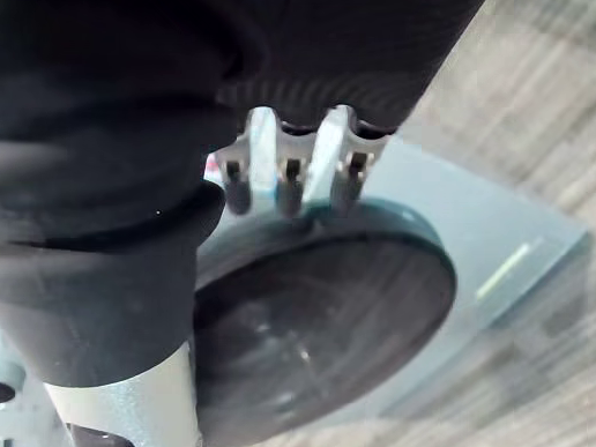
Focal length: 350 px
**From the camera's point of view, which is nearer: the surface at (x=141, y=180) or the surface at (x=589, y=310)?**
The surface at (x=141, y=180)

**Guess how far the surface at (x=282, y=8) is from the lens.**
5 centimeters

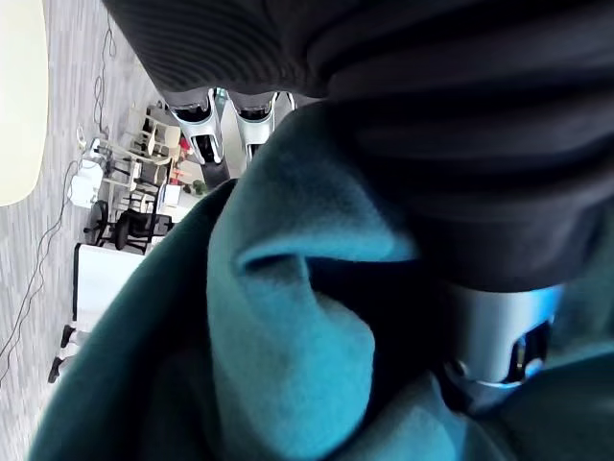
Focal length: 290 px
**From the camera's point of view, which is nearer: the surface at (x=513, y=396) or the surface at (x=390, y=29)?**
The surface at (x=390, y=29)

**Guess how far the surface at (x=275, y=257) is from the lens.**
6 centimeters

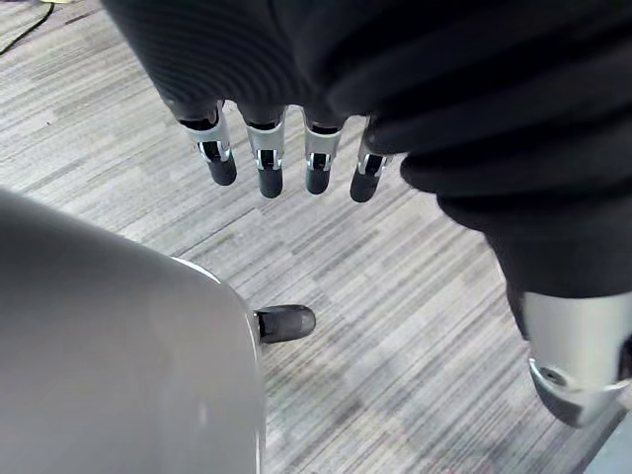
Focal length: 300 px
**From the camera's point of view, which is nearer: the surface at (x=128, y=293) or the surface at (x=342, y=221)?**
The surface at (x=128, y=293)

**Guess how far the surface at (x=562, y=186) is from the lens.**
9 centimeters

